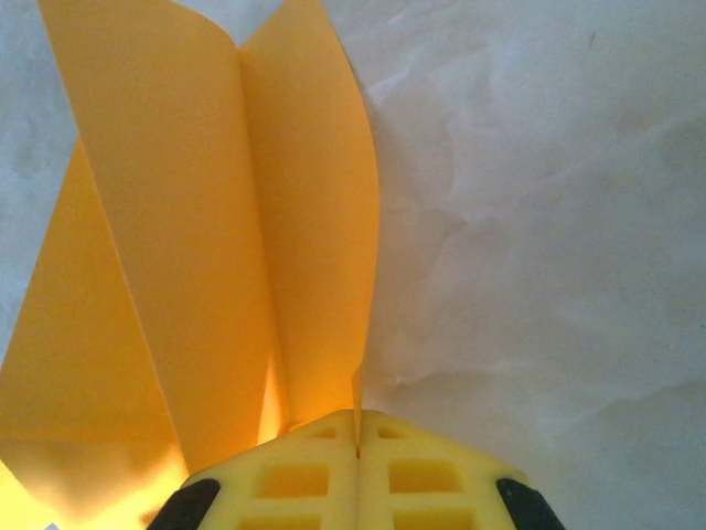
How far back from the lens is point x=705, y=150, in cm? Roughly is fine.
6

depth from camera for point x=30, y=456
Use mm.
109

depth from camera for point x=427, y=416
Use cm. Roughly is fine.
9

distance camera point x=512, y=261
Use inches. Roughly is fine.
3

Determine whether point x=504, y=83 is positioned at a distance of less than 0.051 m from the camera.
No

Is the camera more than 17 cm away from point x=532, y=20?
No

